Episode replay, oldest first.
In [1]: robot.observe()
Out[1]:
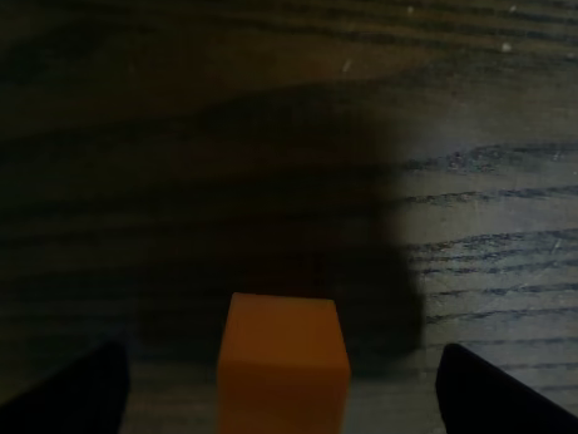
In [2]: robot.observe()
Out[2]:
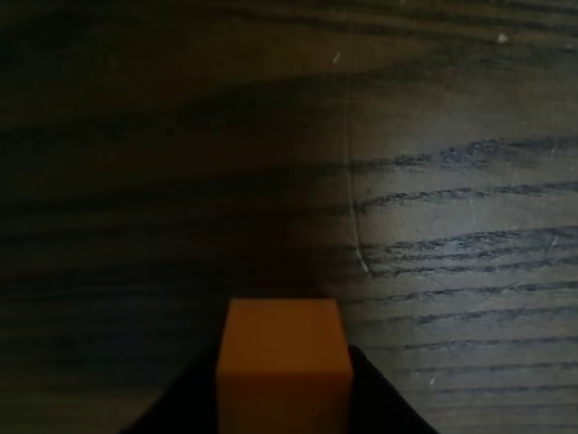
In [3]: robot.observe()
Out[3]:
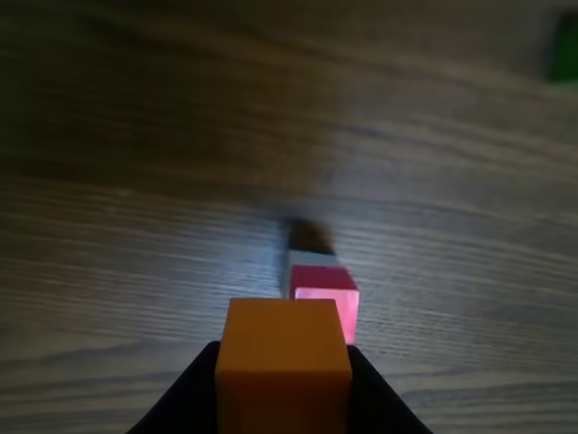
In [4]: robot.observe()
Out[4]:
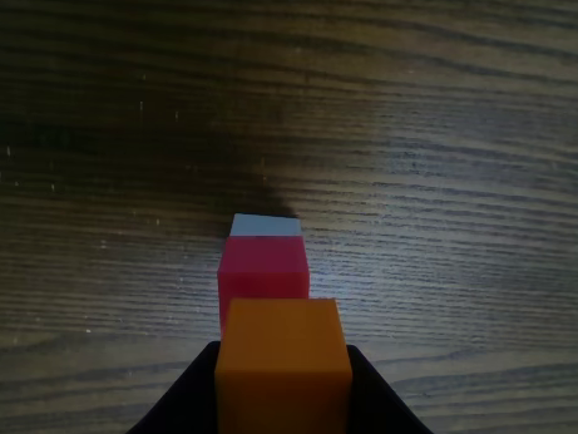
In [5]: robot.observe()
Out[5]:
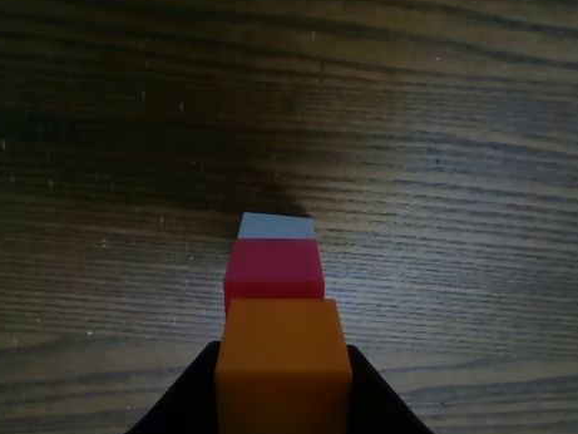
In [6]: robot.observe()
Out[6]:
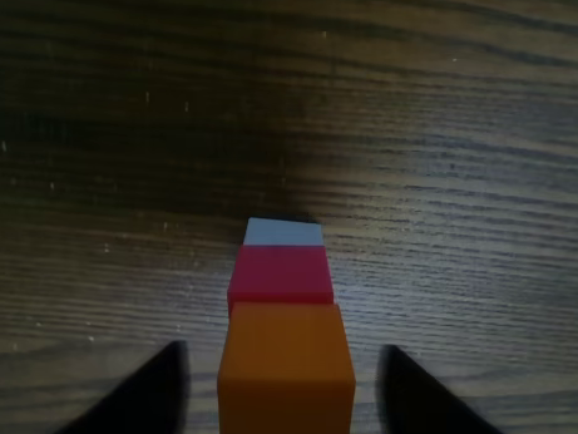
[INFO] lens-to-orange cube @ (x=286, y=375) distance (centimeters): 7.6
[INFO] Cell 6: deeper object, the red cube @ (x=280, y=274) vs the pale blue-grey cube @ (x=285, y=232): pale blue-grey cube
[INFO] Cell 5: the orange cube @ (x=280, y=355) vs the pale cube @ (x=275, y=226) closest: orange cube
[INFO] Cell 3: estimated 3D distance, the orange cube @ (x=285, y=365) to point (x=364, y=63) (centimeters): 16.2
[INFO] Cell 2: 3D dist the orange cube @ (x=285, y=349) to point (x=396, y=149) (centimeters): 4.8
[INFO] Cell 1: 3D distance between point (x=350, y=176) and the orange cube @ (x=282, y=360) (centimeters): 4.3
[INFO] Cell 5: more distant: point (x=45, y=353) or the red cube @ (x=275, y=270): point (x=45, y=353)
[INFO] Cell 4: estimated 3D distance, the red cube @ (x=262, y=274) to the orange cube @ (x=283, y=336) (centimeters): 2.9
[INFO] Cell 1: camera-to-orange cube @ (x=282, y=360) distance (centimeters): 7.5
